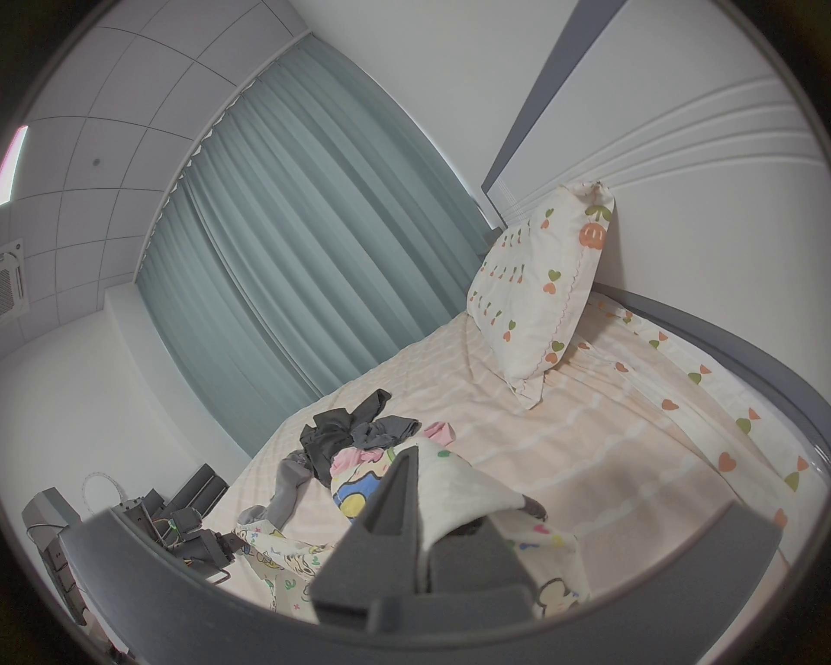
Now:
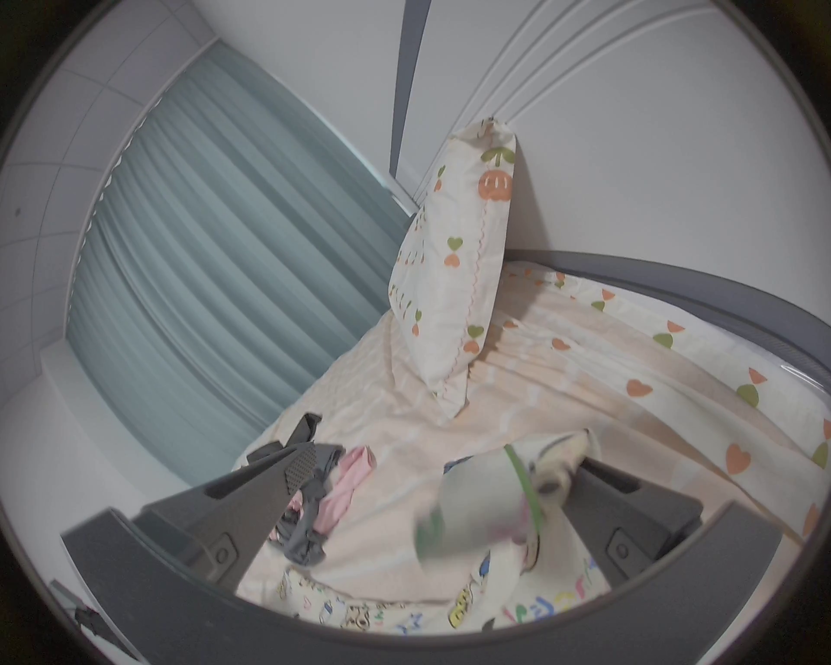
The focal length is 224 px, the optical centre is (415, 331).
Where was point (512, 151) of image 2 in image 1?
[610, 210]
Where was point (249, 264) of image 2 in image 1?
[335, 247]
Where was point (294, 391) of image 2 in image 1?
[354, 368]
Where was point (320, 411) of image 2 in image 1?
[389, 389]
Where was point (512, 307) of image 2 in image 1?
[585, 331]
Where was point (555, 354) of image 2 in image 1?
[616, 374]
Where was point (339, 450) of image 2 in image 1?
[416, 423]
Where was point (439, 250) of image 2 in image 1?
[540, 277]
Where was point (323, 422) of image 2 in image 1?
[394, 399]
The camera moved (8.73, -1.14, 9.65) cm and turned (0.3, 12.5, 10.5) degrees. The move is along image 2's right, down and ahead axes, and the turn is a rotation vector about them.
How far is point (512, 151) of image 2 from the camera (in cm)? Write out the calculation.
In image 1: (610, 210)
Lens distortion: too large to triangulate
Depth by eye ~ 22.7 cm
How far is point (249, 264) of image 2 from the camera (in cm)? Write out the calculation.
In image 1: (335, 247)
Lens distortion: too large to triangulate
Depth by eye ~ 107.7 cm
